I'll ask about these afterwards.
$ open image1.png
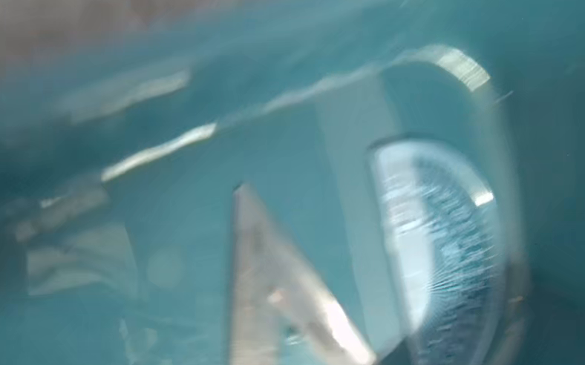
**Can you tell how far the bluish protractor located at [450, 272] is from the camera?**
It's 19.0 centimeters away.

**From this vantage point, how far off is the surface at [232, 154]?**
Somewhere near 14.5 centimeters.

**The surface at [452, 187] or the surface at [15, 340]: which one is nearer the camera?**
the surface at [15, 340]

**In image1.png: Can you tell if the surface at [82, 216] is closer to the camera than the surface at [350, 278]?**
yes

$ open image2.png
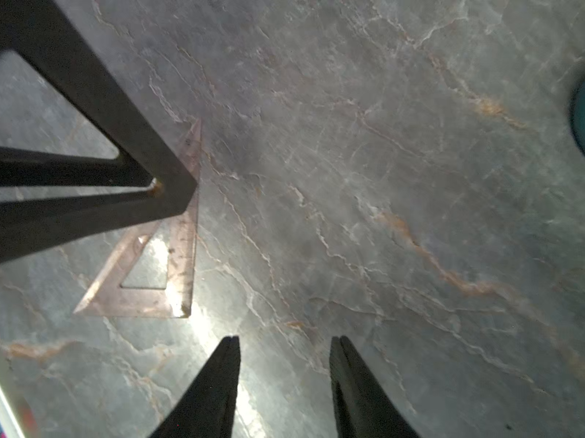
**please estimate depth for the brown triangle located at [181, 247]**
That's 15.2 centimeters.

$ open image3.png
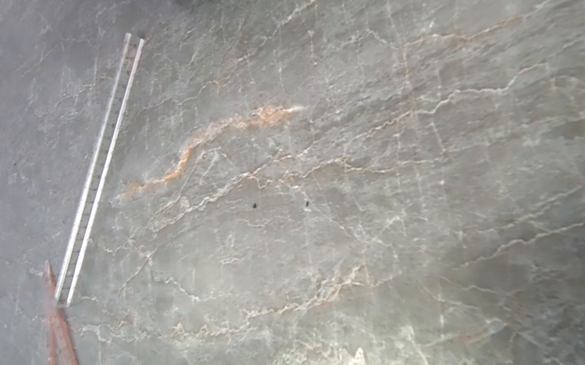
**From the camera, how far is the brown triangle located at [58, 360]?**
33.3 centimeters from the camera.

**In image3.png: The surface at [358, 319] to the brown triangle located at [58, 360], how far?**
Looks like 29.0 centimeters.

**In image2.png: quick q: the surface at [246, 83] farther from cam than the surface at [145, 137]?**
yes

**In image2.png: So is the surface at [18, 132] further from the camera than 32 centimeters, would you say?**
no

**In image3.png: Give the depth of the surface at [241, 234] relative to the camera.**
Looks like 21.1 centimeters.

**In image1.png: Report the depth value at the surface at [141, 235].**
13.3 centimeters.

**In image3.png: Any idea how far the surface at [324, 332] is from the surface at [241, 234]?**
It comes to 7.0 centimeters.

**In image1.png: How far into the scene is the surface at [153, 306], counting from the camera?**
Somewhere near 13.5 centimeters.

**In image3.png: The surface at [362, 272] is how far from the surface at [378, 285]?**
0.9 centimeters

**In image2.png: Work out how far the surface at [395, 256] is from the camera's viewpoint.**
It's roughly 16.2 centimeters from the lens.

